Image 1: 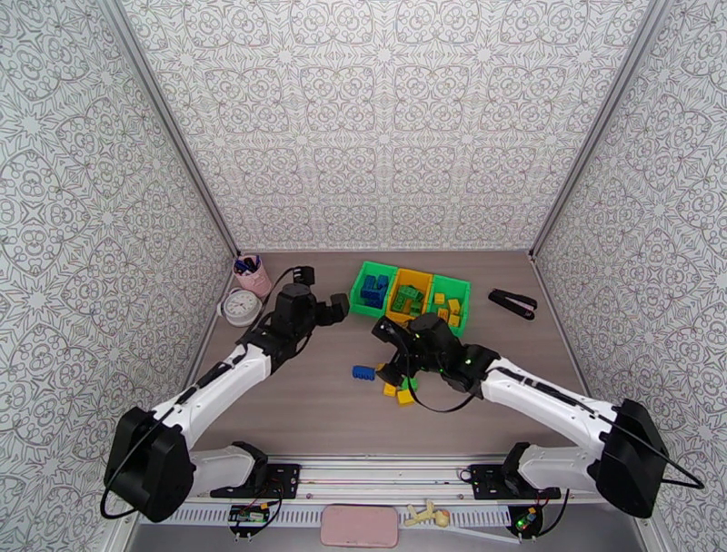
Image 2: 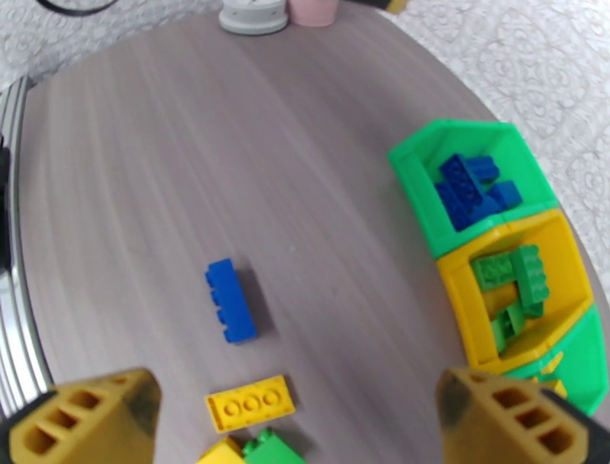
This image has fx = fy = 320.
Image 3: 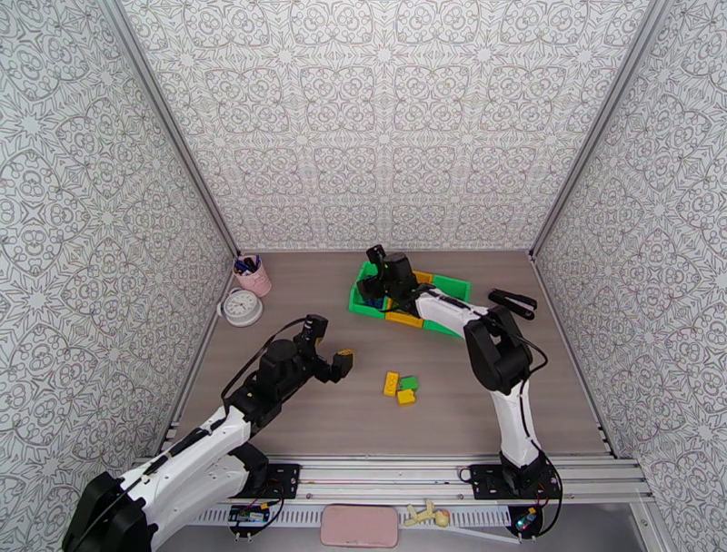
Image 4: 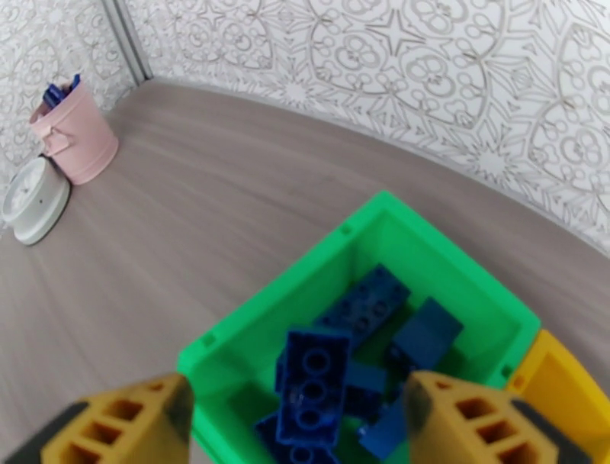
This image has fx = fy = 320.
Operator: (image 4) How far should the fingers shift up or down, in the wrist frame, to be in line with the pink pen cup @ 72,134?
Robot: I'd say 2.4 in up.
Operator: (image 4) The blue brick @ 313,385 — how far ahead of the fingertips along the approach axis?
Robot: 1.6 in more.
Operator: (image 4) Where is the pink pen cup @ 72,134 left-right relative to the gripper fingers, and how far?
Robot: It comes to 10.7 in to the left.
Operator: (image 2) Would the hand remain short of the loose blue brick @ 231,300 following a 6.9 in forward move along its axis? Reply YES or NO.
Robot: NO
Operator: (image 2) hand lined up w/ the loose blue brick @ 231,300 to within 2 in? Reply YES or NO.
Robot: NO
